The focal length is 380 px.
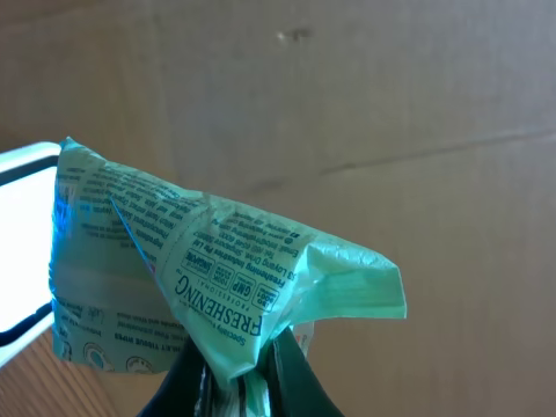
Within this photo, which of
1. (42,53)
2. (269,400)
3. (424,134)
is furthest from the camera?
(424,134)

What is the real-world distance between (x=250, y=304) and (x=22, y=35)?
256mm

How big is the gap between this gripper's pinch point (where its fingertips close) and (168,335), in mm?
19

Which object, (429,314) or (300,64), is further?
(429,314)

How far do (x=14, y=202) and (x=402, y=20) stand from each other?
0.825 feet

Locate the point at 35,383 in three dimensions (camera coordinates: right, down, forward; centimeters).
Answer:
(-17.2, 12.4, 24.8)

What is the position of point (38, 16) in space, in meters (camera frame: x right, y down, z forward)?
(-0.152, -0.122, 0.223)

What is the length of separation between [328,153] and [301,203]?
0.04 m

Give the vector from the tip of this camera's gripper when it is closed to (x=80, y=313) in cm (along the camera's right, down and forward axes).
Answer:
(-4.7, -0.4, 0.9)

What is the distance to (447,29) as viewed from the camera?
10.06 inches

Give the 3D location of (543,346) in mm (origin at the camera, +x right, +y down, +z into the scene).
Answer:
(246, 129, 374)

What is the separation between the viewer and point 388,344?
365 mm

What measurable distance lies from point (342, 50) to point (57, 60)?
19.0 centimetres

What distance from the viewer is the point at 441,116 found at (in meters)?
0.28

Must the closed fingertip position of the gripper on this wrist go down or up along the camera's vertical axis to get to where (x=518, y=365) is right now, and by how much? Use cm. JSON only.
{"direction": "down", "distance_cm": 11.6}

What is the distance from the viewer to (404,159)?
0.953 ft

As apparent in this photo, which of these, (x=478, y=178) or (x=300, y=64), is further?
(x=478, y=178)

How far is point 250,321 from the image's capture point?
74 mm

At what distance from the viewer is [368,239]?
31.6 centimetres

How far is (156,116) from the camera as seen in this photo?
257 mm

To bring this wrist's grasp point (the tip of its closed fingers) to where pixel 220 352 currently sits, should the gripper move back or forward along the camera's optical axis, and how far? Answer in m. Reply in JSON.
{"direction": "back", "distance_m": 0.022}

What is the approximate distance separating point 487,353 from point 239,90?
33.5 cm

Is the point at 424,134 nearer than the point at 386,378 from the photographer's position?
Yes

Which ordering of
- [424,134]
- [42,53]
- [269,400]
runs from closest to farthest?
[269,400] → [42,53] → [424,134]

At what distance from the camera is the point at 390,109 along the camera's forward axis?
274 millimetres

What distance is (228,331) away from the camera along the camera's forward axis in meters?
0.07

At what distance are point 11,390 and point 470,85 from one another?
370 millimetres
